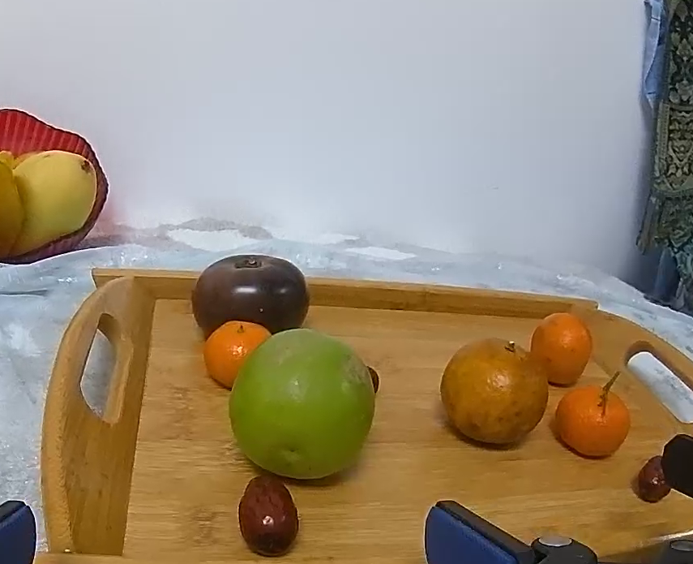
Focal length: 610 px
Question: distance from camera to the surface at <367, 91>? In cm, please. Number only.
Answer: 67.6

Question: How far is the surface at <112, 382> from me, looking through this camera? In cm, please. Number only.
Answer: 27.5

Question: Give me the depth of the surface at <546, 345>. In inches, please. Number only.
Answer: 13.8

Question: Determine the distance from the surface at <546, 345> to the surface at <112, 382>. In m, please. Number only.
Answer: 0.247

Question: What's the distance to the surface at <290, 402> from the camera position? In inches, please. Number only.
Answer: 8.6

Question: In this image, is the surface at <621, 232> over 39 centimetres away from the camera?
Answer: yes

